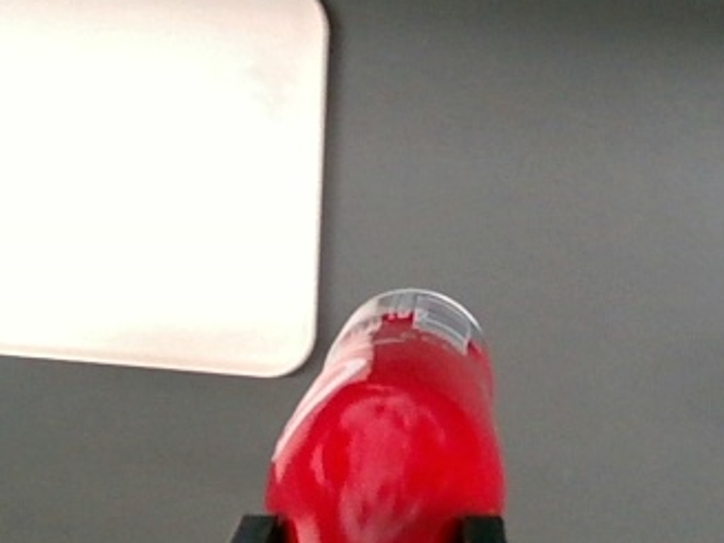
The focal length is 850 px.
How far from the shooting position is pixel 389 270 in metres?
0.578

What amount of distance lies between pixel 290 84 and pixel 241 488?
0.286 m

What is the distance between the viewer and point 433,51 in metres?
0.554

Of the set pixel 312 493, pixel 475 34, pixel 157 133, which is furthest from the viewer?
pixel 157 133

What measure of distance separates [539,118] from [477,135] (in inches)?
1.64

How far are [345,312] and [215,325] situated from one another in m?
0.092

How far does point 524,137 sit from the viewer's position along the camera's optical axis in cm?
55.3

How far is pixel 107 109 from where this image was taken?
0.588m

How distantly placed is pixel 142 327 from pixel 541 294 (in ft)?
0.913

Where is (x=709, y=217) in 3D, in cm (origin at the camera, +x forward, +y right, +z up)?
(54.4, 22.8, 3.5)

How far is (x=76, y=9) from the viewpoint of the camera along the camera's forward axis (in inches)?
22.88

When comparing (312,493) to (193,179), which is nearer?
(312,493)

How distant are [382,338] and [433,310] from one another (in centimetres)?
4.6

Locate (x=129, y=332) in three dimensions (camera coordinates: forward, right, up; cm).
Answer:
(60.8, -16.3, -4.3)

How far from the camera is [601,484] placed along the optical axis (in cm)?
57.9

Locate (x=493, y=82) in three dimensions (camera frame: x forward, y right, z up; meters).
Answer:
(0.551, 0.086, 0.123)

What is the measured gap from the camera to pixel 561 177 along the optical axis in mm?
554

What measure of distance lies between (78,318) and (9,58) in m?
0.185

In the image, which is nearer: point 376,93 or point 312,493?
point 312,493

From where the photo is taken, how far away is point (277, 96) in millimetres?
571

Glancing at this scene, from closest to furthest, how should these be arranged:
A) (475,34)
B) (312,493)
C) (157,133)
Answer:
(312,493)
(475,34)
(157,133)

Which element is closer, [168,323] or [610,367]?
[610,367]

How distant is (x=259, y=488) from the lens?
614 millimetres
